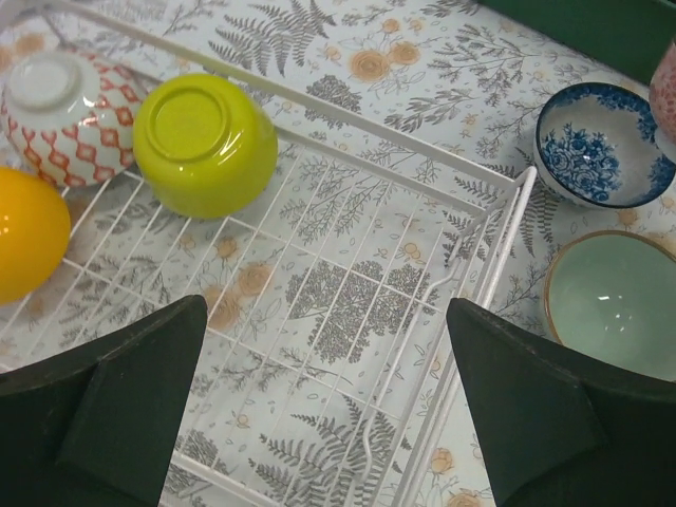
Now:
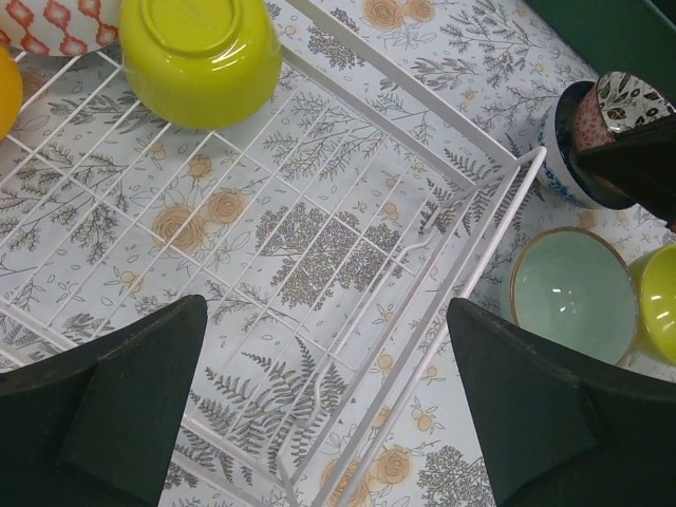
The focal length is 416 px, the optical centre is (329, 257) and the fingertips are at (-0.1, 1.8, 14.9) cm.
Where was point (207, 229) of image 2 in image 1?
[241, 303]
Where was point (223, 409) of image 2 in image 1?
[282, 473]
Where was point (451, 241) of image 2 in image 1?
[477, 267]
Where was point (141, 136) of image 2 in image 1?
[172, 232]
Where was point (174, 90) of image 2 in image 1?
[187, 191]
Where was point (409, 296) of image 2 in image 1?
[443, 331]
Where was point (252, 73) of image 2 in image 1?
[251, 157]
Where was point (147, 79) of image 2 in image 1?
[163, 187]
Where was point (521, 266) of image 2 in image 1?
[554, 278]
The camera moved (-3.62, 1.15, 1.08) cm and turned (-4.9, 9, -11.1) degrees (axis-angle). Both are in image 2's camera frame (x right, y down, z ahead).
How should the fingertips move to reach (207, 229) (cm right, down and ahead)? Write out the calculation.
In image 1: (241, 303)
Lens distortion: small
Without the rotation = (241, 303) rotated by (4.9, -9, 11.1) degrees = (166, 244)
Parallax in x = 166 - 207 = -41 px
Pixels from centre = 166 - 329 = -163 px
Depth = (focal length * move right - pixels from centre * move ahead) / parallax = (416 * (-3.62) - (-163) * 1.08) / (-41) = (-1505.92 - (-176.04)) / (-41) = -1329.88 / (-41) = 32.4 cm
Right of the camera = (x - centre x) * depth / focal length = (207 - 329) * 32.4 / 416 = -9.5 cm
Down from the camera = (y - centre y) * depth / focal length = (229 - 257) * 32.4 / 416 = -2.2 cm
From the fingertips = (right, down, depth) - fingertips = (-9.5, -2.2, 32.4) - (-0.1, 1.8, 14.9) = (-9.4, -4.0, 17.5) cm
Between the fingers? no
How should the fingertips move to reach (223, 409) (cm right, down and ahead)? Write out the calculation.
In image 1: (282, 473)
Lens distortion: small
Without the rotation = (282, 473) rotated by (4.9, -9, 11.1) degrees = (180, 418)
Parallax in x = 180 - 223 = -43 px
Pixels from centre = 180 - 329 = -149 px
Depth = (focal length * move right - pixels from centre * move ahead) / parallax = (416 * (-3.62) - (-149) * 1.08) / (-43) = (-1505.92 - (-160.92)) / (-43) = -1345 / (-43) = 31.3 cm
Right of the camera ≈ -8.1 cm
Down from the camera ≈ 11.6 cm
From the fingertips = (right, down, depth) - fingertips = (-8.1, 11.6, 31.3) - (-0.1, 1.8, 14.9) = (-8.0, 9.8, 16.4) cm
Between the fingers? no
